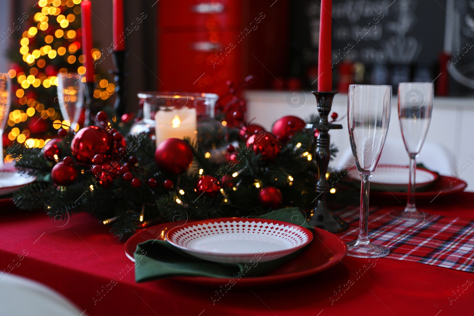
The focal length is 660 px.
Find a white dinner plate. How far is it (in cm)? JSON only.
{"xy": [239, 240], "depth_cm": 92.8}
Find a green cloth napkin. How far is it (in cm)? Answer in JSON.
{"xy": [193, 266], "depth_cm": 84.1}
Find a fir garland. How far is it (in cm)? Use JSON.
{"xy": [182, 193], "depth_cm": 106.1}
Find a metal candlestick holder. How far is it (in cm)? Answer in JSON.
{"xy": [323, 162], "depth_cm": 107.8}
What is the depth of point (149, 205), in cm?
109.2
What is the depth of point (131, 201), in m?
1.083
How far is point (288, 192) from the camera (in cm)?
117.0
